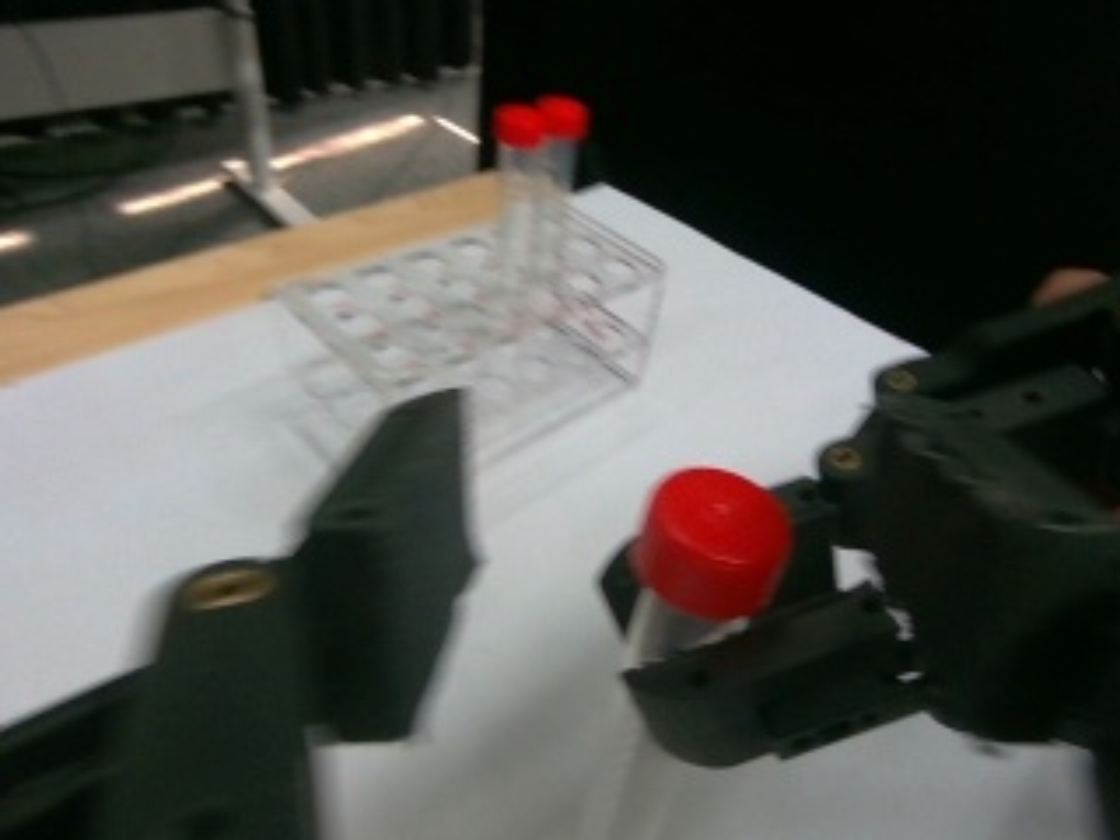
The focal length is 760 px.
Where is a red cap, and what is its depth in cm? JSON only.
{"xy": [708, 554], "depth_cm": 10.2}
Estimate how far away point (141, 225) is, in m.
1.593
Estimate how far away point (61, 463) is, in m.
0.312
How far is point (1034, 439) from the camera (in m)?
0.133
